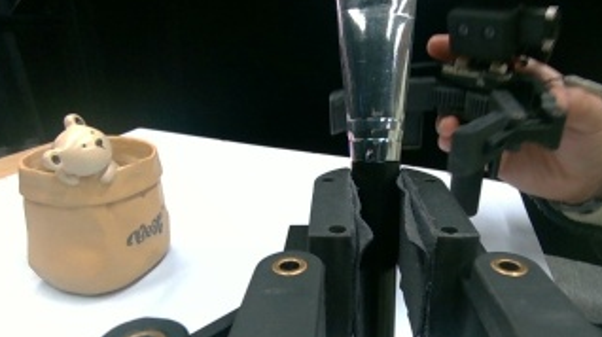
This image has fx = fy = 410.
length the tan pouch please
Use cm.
My estimate is 10.4cm.
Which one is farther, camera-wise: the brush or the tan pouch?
the tan pouch
